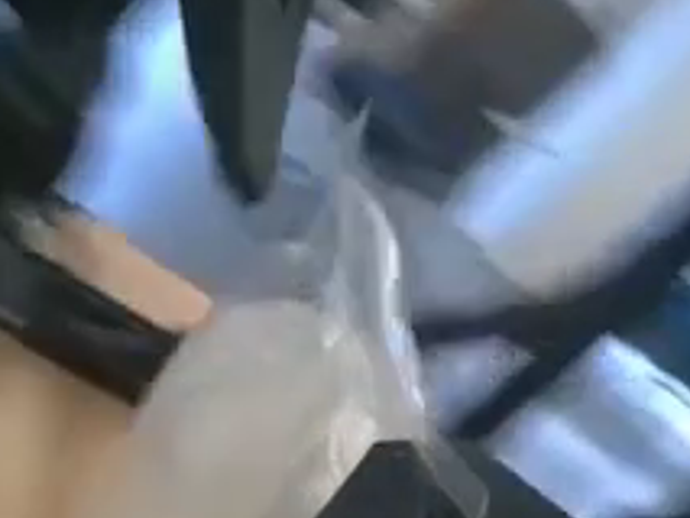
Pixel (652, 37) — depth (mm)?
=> About 3829mm
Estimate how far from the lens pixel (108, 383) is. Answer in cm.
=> About 66.7cm
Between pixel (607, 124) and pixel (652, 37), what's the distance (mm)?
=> About 353mm
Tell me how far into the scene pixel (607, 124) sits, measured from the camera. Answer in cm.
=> About 383.8cm
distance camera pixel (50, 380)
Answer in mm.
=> About 637mm
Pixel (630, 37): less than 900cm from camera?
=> Yes
